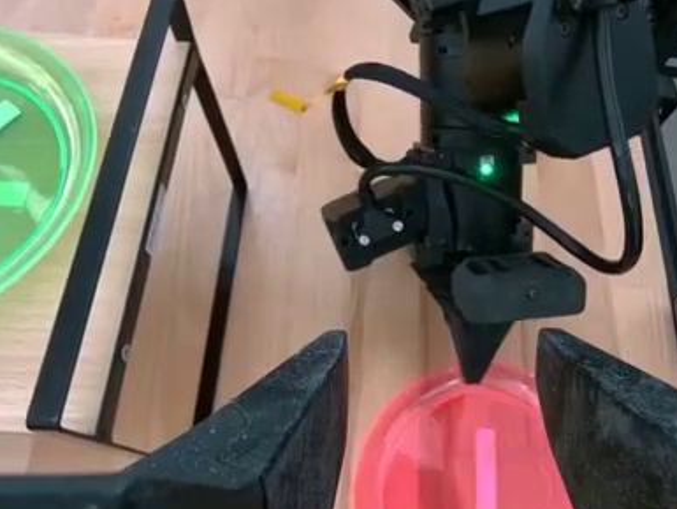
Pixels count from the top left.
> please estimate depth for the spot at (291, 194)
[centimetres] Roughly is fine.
The camera is 43 cm from the spot at (291, 194).
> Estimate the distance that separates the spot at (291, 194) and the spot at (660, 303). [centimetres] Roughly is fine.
Around 28 cm.
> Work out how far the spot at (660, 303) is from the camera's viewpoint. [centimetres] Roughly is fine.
It's 38 cm away.
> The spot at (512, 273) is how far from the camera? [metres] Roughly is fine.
Maybe 0.25 m.
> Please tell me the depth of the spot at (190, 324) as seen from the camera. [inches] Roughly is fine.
The spot at (190, 324) sits about 15 in away.
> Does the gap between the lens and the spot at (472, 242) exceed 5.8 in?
Yes
